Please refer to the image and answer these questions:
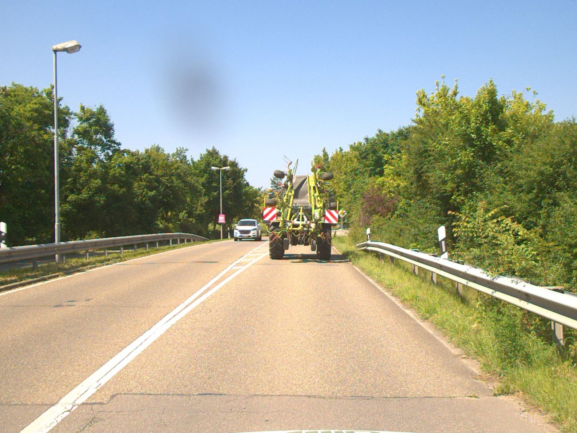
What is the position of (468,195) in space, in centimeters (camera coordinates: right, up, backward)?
(441, 49, -1432)

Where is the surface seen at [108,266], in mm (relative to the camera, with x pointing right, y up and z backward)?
(-5446, -1446, -17891)

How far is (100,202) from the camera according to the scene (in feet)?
119

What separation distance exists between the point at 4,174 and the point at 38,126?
88.6 inches

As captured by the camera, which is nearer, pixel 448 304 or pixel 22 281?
pixel 448 304

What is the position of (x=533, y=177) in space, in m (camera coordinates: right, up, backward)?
(4.41, 0.66, -10.45)

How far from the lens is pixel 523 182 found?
11037mm

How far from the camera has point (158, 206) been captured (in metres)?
49.9

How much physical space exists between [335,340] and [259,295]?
4.31 metres

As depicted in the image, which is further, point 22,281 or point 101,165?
point 101,165

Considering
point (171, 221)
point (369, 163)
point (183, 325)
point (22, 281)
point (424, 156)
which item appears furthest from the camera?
point (171, 221)

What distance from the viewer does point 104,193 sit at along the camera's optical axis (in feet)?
120

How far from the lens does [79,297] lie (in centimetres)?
1055

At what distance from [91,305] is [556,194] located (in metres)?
7.98

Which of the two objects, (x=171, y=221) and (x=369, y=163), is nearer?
(x=369, y=163)

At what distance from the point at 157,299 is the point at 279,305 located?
7.44 feet

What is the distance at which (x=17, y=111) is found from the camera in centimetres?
2590

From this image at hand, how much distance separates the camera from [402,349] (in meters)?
6.51

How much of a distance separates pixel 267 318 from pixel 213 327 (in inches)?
36.9

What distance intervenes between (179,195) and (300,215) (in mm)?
37426

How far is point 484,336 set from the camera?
20.8 ft

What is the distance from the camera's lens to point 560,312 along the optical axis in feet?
18.7

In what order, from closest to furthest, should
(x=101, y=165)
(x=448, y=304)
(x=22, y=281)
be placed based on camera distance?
(x=448, y=304)
(x=22, y=281)
(x=101, y=165)
